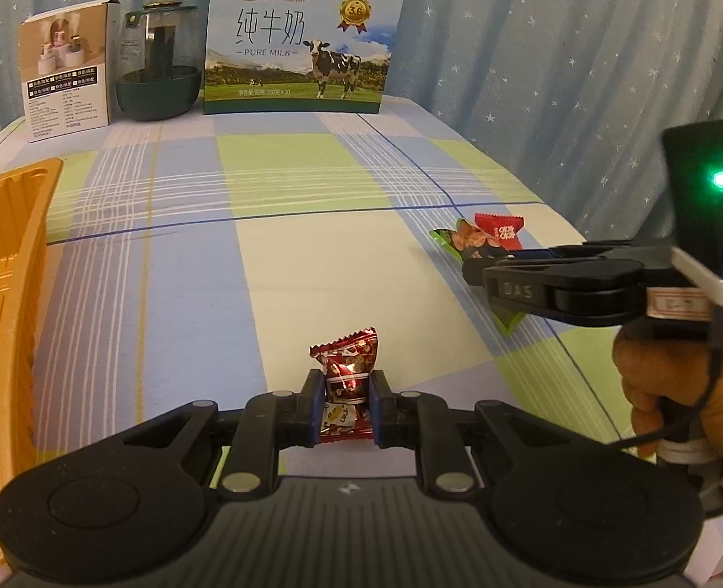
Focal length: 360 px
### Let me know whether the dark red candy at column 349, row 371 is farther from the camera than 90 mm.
Yes.

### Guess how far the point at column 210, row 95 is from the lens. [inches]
16.4

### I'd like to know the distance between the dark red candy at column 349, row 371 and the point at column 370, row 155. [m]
0.327

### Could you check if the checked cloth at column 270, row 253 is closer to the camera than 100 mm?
No.

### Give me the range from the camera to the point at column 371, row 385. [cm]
13.6

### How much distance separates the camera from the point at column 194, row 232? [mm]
260

